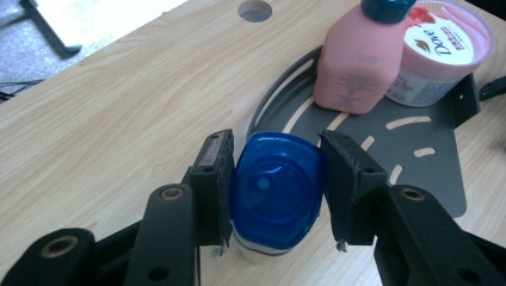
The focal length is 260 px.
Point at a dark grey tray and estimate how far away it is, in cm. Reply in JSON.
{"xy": [419, 126], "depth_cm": 29.0}
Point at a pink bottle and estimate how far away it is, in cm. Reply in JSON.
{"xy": [357, 62], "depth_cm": 22.5}
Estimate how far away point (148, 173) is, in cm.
26.4
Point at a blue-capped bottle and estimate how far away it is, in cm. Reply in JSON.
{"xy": [275, 190], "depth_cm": 9.7}
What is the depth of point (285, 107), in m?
0.299
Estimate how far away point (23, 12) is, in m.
1.245
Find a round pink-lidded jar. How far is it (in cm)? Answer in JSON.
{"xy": [445, 41], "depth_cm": 25.2}
